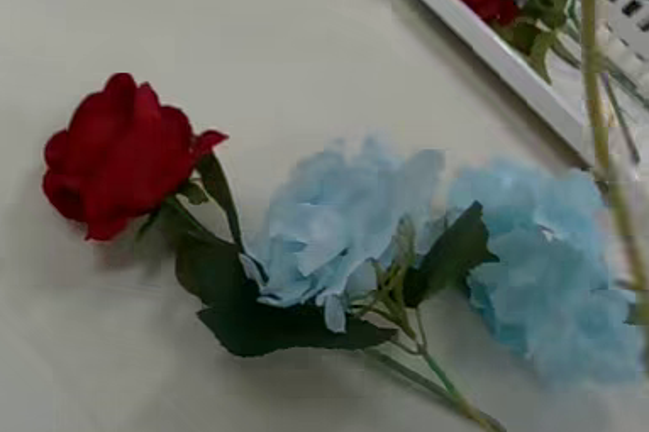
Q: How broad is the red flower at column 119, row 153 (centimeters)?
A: Around 7.6 centimeters across.
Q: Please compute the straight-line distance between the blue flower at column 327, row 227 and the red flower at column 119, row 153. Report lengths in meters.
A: 0.103 meters
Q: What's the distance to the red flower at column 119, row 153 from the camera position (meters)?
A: 0.313 meters.
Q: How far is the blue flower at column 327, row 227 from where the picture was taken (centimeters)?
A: The depth is 30.7 centimeters.
